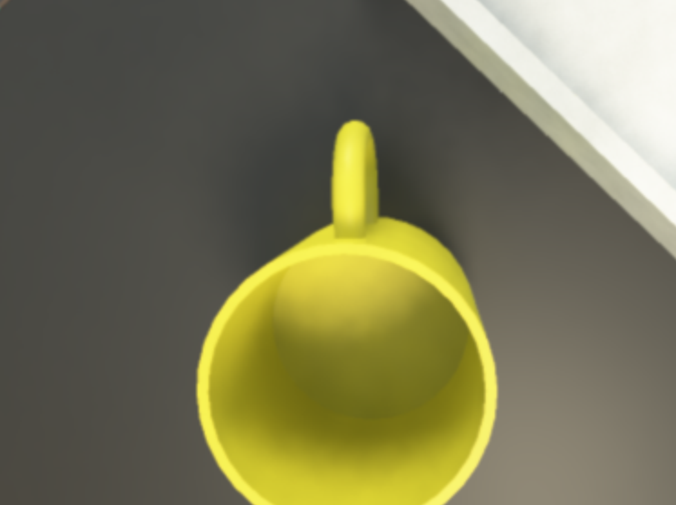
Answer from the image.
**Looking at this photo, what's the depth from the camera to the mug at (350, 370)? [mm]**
272

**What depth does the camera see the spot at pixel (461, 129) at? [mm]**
255

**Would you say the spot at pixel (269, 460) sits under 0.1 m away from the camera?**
no

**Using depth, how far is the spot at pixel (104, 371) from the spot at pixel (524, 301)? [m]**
0.179

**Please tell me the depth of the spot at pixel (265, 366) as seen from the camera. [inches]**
10.1

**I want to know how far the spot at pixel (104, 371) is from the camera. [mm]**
291

